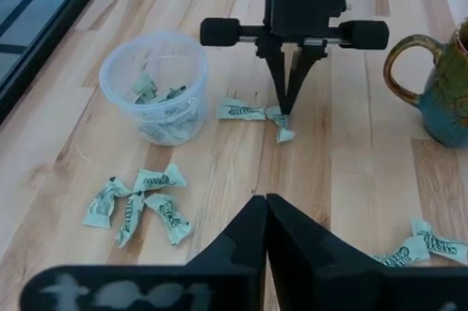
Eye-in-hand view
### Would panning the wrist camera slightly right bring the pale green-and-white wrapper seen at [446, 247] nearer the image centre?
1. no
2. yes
2

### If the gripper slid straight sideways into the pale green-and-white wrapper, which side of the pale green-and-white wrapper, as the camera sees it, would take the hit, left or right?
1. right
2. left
2

